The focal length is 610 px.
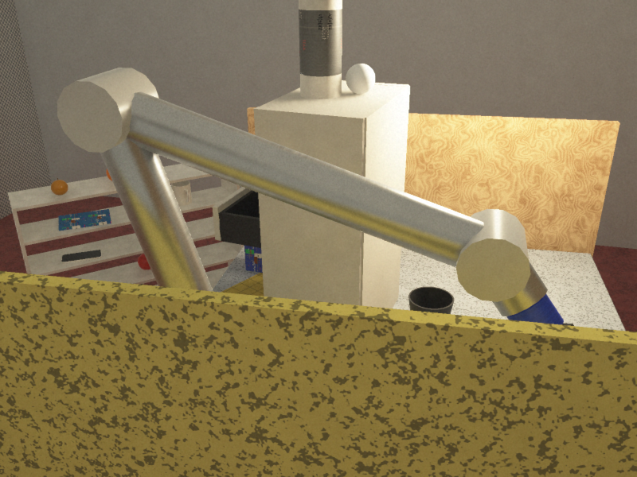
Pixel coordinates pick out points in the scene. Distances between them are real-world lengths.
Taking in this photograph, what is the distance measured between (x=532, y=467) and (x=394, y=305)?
2.553 feet

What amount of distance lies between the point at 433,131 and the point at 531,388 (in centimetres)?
108.7

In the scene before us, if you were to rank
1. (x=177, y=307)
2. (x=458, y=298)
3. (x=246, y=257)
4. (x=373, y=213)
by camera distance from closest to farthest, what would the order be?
(x=177, y=307) < (x=373, y=213) < (x=458, y=298) < (x=246, y=257)

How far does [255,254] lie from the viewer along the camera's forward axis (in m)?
1.50

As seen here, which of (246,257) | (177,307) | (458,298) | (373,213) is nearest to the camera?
(177,307)

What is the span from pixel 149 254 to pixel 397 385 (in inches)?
14.30

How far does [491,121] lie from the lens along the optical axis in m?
1.52

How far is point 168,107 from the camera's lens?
0.71 m

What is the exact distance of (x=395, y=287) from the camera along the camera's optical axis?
1.35 metres

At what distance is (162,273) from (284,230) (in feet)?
1.19

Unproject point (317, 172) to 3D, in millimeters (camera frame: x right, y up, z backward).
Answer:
(-1, 77, -706)

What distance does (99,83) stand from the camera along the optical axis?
67.5 centimetres

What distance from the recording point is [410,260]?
5.143 feet

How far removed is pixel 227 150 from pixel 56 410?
355mm

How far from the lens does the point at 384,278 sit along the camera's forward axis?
124.8cm

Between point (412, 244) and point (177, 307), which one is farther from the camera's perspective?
point (412, 244)

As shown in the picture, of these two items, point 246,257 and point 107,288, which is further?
point 246,257

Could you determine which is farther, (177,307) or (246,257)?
(246,257)

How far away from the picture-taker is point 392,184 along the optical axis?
118.8 cm

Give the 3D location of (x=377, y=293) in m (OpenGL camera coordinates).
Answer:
(0.118, -0.110, -1.211)

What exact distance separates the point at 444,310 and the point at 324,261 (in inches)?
10.61

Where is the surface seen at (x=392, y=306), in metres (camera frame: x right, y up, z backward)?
(0.163, -0.151, -1.351)

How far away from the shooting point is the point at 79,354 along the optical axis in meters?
0.65
